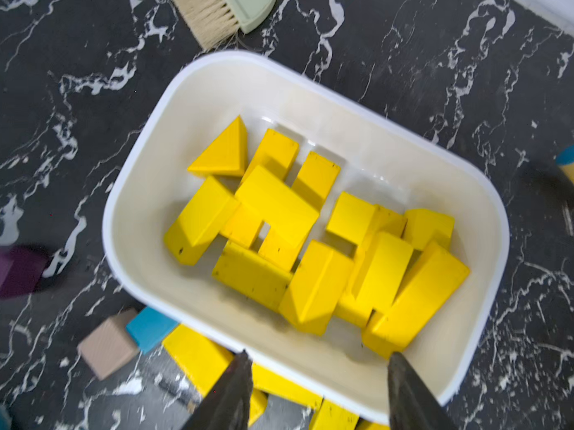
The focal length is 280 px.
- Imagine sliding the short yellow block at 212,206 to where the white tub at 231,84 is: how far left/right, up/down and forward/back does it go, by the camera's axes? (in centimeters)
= 2.0 to the right, 8.0 up and 1.7 back
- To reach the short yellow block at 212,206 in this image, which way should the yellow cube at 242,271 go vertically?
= up
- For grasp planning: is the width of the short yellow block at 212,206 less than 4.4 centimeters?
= Yes.
